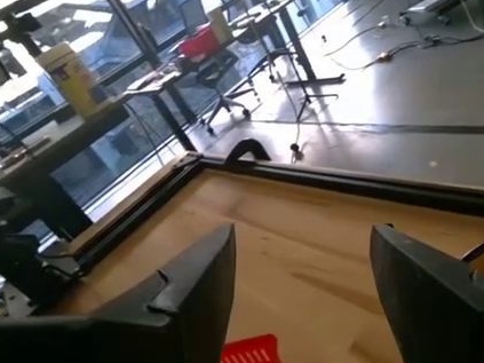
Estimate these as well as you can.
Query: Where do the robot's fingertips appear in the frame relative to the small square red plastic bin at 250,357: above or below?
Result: The robot's fingertips appear above the small square red plastic bin at 250,357 in the frame.
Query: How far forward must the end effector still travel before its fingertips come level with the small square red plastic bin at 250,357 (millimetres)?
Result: Roughly 136 millimetres ahead of the tips.
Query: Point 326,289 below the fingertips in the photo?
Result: Yes.
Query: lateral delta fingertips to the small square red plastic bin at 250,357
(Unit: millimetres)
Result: Should be 30 millimetres left.
